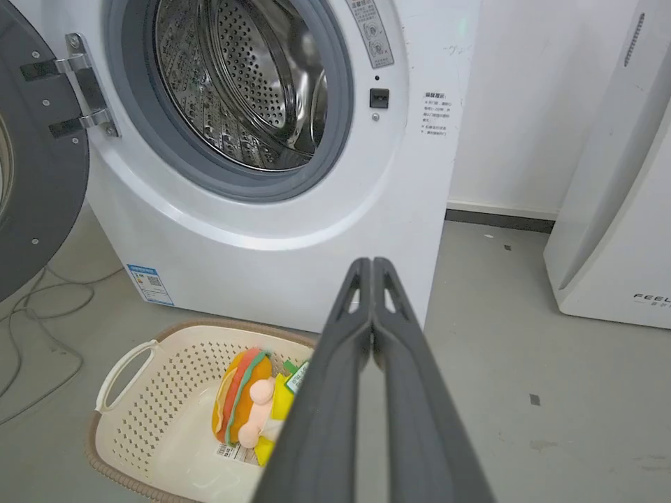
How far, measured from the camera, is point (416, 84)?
36.1 cm

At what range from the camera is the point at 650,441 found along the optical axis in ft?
1.69

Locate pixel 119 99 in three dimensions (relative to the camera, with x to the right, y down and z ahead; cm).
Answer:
(-30.7, -21.8, 50.7)

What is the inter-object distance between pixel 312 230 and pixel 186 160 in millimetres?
220

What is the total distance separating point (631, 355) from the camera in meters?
0.63

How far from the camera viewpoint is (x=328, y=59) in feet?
1.27

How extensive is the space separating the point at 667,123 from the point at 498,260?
1.616 feet

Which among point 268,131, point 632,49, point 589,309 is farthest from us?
point 268,131

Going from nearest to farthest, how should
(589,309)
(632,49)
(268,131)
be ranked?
(632,49) → (589,309) → (268,131)

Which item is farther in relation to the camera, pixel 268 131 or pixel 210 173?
pixel 268 131

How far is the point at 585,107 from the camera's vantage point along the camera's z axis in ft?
2.42

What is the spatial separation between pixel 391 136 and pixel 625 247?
488 mm

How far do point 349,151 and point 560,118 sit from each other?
0.63 meters

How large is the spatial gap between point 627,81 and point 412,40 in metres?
0.45

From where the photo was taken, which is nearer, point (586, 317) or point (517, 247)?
point (586, 317)

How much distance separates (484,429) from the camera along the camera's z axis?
0.56m

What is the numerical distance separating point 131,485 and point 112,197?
17.13 inches

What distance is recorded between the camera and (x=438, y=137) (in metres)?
0.39

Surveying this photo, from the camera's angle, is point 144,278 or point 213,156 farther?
point 144,278

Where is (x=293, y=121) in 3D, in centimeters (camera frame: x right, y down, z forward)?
(-10.1, -31.8, 84.8)

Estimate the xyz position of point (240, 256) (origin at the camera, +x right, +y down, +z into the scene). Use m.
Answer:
(-0.162, 0.007, 0.609)

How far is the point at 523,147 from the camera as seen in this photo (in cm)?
83.2

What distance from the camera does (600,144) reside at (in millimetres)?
593
